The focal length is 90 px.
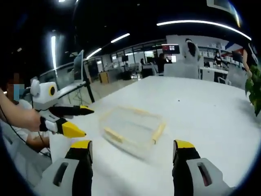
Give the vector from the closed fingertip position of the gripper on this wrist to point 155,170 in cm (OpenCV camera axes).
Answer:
(4.3, 10.3, 1.6)

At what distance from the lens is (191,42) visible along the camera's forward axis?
1.486m

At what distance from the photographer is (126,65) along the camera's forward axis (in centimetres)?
507.9

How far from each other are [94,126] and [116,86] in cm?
383.6

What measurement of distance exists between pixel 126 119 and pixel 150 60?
15.074ft

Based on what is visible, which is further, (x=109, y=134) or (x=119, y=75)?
(x=119, y=75)

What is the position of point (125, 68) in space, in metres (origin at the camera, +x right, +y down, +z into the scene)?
(-0.399, -1.981, 5.135)

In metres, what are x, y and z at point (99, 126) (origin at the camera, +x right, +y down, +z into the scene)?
(-0.133, 0.105, 0.330)

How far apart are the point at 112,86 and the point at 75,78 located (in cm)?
361.3

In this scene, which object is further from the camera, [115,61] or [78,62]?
[115,61]

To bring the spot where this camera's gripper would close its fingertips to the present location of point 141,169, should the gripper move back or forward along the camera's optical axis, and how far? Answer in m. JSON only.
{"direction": "forward", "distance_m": 0.026}

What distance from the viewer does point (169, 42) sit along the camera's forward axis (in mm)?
3896

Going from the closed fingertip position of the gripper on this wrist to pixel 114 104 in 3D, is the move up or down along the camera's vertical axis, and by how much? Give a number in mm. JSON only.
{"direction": "up", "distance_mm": 33}

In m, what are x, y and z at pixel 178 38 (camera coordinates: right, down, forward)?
(2.711, -3.636, 3.554)

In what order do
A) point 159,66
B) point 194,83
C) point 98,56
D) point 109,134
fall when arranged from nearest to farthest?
point 109,134 → point 194,83 → point 159,66 → point 98,56

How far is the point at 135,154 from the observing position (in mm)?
195

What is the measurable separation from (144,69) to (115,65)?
7.872 feet

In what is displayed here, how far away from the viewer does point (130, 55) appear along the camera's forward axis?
5.104 metres

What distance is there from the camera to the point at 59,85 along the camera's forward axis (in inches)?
155.79

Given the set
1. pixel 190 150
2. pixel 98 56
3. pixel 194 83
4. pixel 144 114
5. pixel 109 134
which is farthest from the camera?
pixel 98 56

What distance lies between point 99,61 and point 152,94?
559.8cm

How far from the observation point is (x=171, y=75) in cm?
95.2

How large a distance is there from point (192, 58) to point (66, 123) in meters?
2.513

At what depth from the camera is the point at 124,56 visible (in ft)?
14.650

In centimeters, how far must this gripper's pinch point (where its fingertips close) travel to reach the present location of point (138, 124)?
18.1

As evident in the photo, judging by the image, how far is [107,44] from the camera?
4426 millimetres

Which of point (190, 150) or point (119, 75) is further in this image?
point (119, 75)
